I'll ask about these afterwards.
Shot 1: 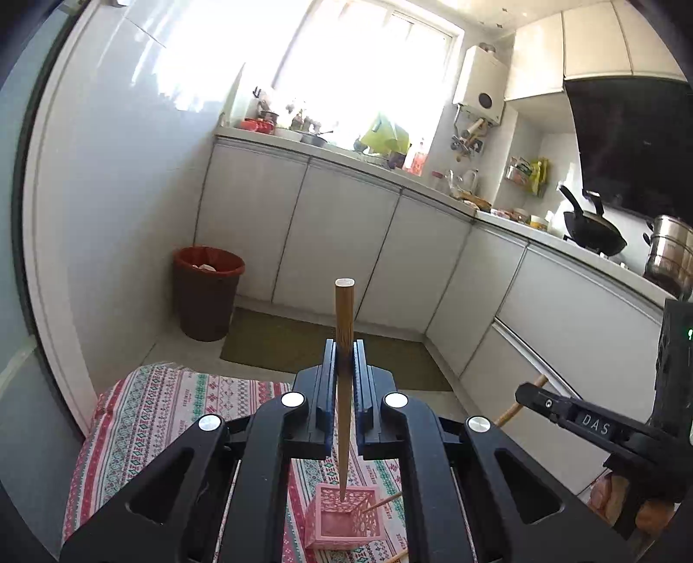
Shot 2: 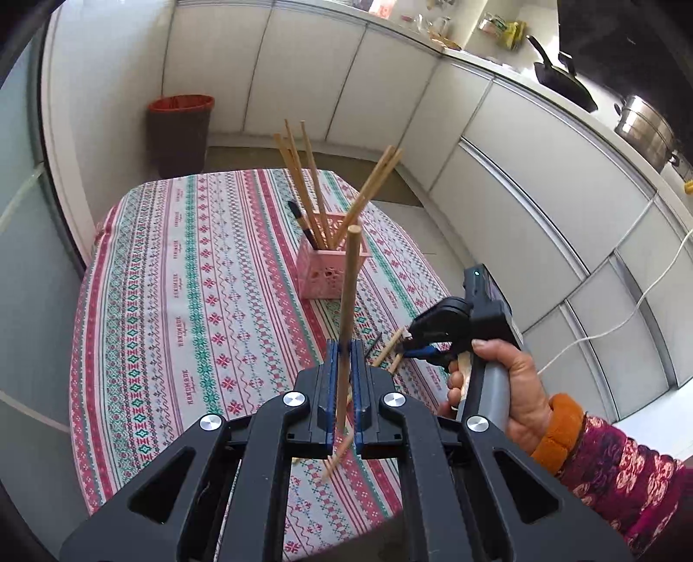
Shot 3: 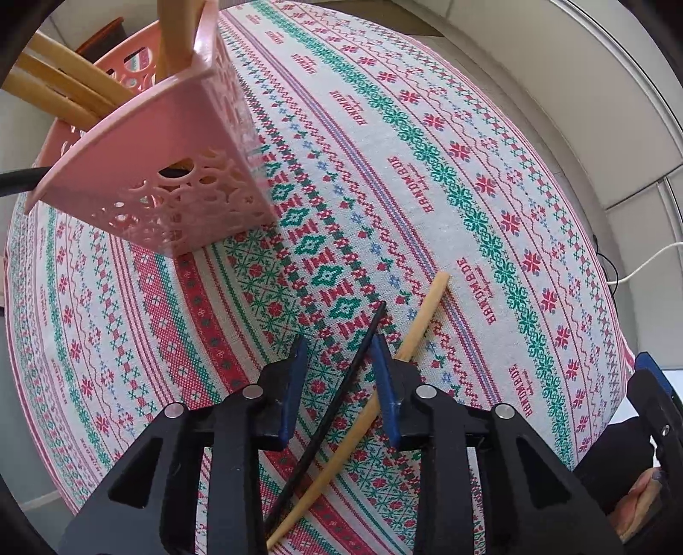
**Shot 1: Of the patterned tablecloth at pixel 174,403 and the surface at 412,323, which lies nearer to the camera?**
Closer: the patterned tablecloth at pixel 174,403

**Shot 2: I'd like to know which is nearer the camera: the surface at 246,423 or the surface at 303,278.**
The closer one is the surface at 246,423.

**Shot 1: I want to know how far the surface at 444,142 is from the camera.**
1493 mm or so.

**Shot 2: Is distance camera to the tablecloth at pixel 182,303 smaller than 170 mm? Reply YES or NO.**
NO.

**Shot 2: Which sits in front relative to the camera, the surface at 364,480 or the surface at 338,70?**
The surface at 364,480, it seems.

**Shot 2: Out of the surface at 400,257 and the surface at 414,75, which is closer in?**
The surface at 400,257, I think.

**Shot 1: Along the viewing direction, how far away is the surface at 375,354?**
Its depth is about 1192 mm.

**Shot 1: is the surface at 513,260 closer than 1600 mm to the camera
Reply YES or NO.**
YES.

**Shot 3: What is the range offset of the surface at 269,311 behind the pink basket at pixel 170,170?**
It's 56 mm deeper.

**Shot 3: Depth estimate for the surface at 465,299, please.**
About 127 mm from the camera.

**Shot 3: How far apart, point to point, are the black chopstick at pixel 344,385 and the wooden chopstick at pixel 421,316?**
~48 mm

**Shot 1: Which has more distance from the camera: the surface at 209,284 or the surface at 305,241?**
I think the surface at 305,241.

